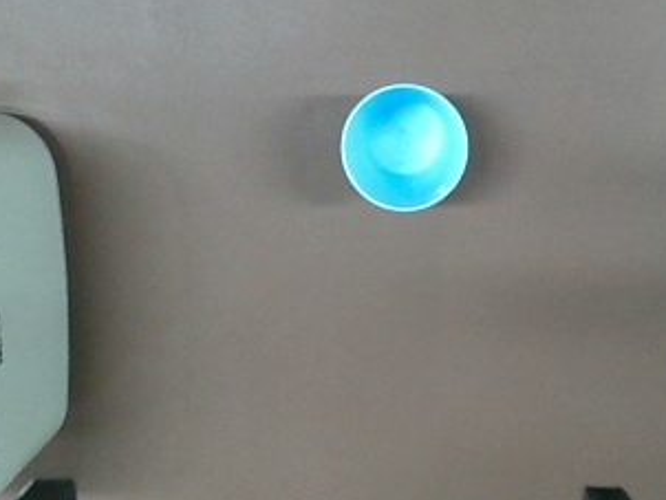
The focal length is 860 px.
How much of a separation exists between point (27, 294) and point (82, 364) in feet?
0.36

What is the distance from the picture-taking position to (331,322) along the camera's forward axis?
62.8 centimetres

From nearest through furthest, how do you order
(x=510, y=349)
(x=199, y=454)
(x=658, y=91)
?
(x=658, y=91) < (x=510, y=349) < (x=199, y=454)

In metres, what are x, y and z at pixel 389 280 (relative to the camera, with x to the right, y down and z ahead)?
(0.041, 0.022, 0.618)

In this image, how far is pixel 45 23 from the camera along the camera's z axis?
1.975 feet

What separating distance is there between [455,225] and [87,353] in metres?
0.29

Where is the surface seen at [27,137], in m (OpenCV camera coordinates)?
(-0.204, -0.076, 0.583)

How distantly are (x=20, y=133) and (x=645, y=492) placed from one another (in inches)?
20.24

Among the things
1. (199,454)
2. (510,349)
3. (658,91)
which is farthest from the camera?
(199,454)

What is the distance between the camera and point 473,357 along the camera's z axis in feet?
2.04

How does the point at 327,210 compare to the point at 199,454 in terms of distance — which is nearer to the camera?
the point at 327,210

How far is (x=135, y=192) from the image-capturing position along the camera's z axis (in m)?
0.62

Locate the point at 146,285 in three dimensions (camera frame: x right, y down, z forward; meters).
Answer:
(-0.135, 0.025, 0.636)

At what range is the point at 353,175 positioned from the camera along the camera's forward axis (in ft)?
1.76

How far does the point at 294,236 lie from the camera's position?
2.028ft

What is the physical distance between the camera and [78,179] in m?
0.62

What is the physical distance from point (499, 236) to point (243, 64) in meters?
0.22

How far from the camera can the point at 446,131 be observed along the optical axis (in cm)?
57.3

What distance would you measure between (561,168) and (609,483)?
9.46 inches

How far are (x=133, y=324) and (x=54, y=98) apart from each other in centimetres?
17.3

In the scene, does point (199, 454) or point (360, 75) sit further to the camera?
point (199, 454)

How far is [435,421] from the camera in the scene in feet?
2.09

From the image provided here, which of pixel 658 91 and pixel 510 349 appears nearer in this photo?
pixel 658 91
